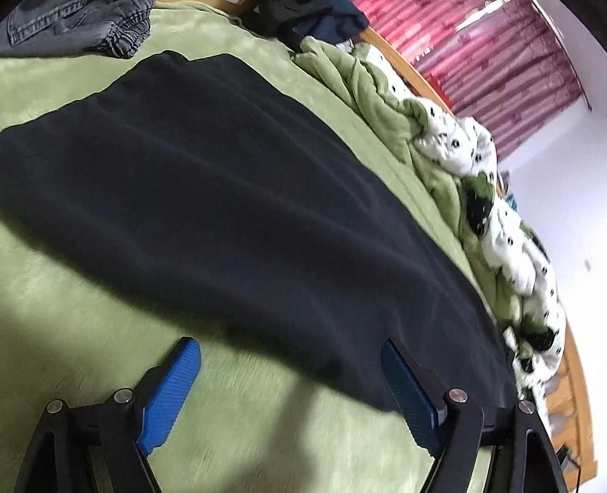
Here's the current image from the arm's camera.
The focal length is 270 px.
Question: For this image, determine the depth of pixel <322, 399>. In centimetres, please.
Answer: 12.5

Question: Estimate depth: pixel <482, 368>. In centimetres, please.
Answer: 28.9

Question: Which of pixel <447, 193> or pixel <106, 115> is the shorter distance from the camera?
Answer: pixel <106, 115>

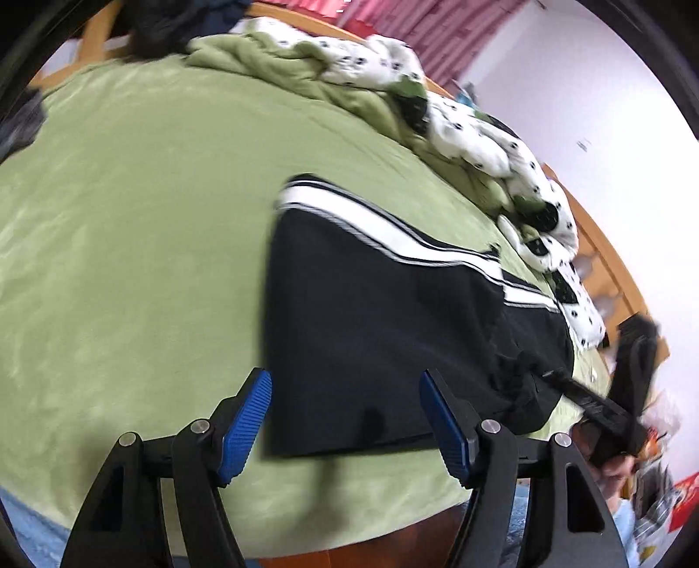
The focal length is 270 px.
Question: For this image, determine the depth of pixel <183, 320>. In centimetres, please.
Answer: 14.1

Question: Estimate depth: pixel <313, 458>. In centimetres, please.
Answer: 13.8

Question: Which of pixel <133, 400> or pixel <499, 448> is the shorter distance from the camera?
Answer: pixel <499, 448>

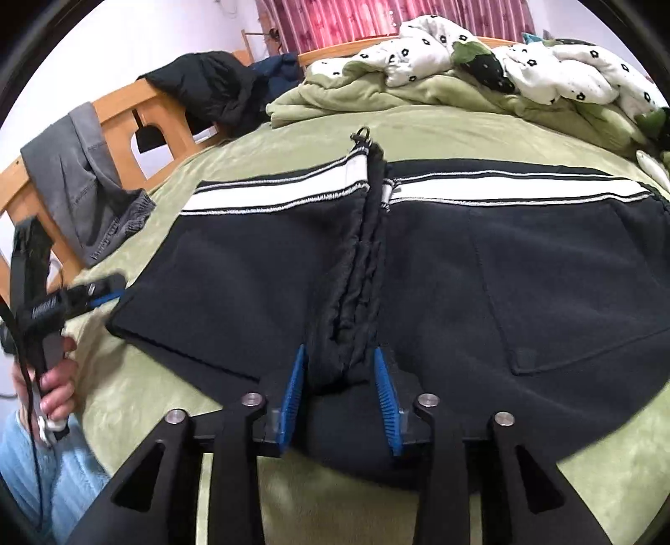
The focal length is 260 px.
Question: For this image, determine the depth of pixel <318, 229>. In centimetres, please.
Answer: 22.4

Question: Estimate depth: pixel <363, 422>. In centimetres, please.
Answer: 10.5

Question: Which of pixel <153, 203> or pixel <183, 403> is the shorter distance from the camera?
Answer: pixel <183, 403>

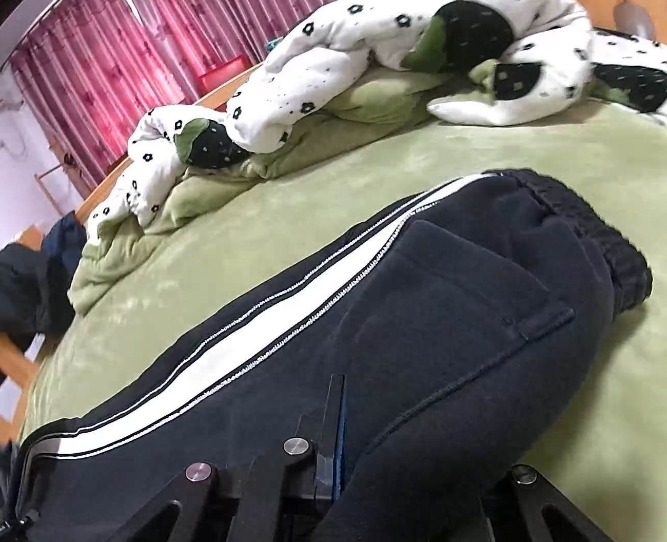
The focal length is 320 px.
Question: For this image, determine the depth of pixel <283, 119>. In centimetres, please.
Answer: 50.2

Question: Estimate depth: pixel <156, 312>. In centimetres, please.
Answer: 45.9

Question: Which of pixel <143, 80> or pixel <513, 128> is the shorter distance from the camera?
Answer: pixel <513, 128>

